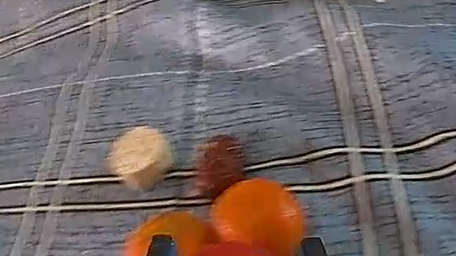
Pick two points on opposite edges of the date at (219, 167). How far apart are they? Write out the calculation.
Actual span ≈ 2.0 cm
Edges: (196, 165), (243, 170)
Span in pixels = √((243 - 196)² + (170 - 165)²) = 47 px
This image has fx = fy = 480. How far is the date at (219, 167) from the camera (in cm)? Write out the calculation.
Depth = focal length · actual span / span in pixels = 480 · 2.0 / 47 = 20.4 cm
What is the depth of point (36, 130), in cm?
26.0
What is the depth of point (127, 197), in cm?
21.1
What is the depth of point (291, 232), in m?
0.16
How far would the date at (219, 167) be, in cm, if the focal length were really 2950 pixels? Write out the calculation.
Depth = focal length · actual span / span in pixels = 2950 · 2.0 / 47 = 125.5 cm
